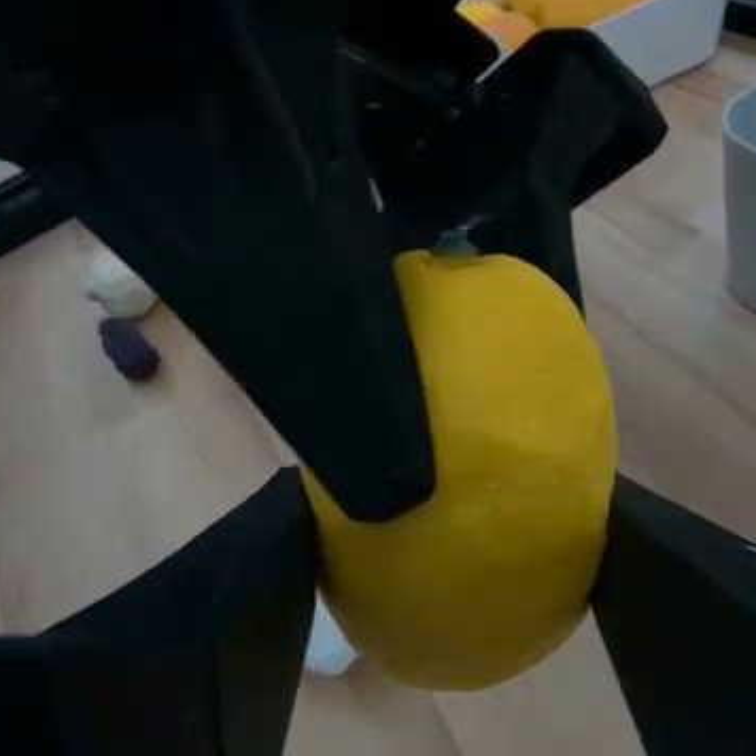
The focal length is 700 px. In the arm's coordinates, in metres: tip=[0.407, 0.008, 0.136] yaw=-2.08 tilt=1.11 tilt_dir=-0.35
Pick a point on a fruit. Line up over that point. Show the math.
Fruit: pixel (585, 502)
Where the gripper would land: (455, 496)
Offset right in the picture ≈ 0.019 m
Offset up in the picture ≈ -0.011 m
Picture right, in the arm's axes = (cos(yaw), sin(yaw)) = (cos(-2.08), sin(-2.08)) = (-0.487, -0.873)
Picture up, in the arm's axes = (-sin(yaw), cos(yaw)) = (0.873, -0.487)
Move = offset right * picture right + offset up * picture up = 0.019 * (-0.487, -0.873) + (-0.011) * (0.873, -0.487) = (-0.019, -0.011) m
Goal = tip + move = (0.407, 0.008) + (-0.019, -0.011) = (0.388, -0.003) m
Length of the move = sqrt((-0.019)^2 + (-0.011)^2) = 0.022 m
Lined up to begin with (within 0.02 m)? 0.022 >= 0.02, so no
